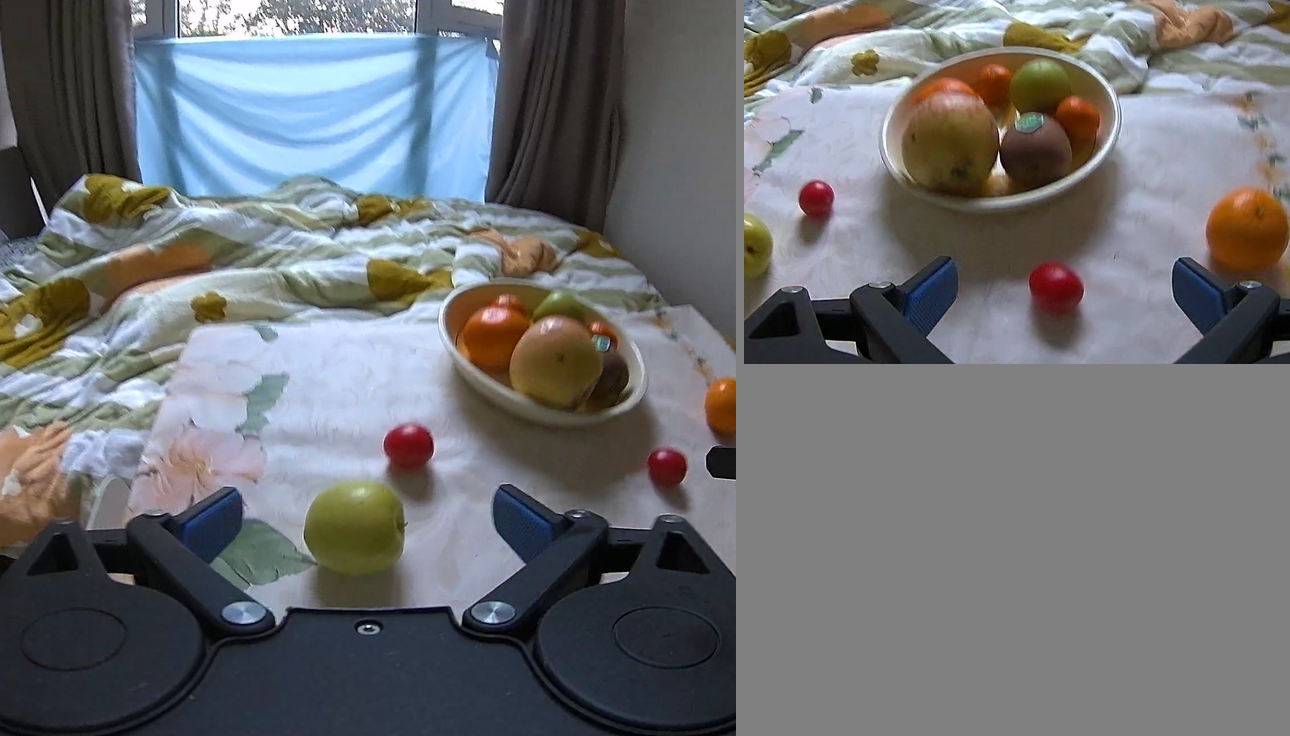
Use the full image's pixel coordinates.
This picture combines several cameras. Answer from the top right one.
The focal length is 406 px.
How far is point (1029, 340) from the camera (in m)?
0.220
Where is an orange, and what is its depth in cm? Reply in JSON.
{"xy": [1248, 229], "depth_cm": 22.4}
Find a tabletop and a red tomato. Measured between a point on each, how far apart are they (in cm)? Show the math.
Tabletop: at (1165, 171), depth ≈ 31.1 cm
Red tomato: at (1055, 287), depth ≈ 22.2 cm
Gap across the image ≈ 10.7 cm
Depth gap = 31.1 - 22.2 = 8.9 cm
Distance = √(gap across the image² + depth gap²) = √(10.7² + 8.9²) = 13.9 cm
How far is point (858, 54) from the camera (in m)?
0.725
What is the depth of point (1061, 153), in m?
0.274
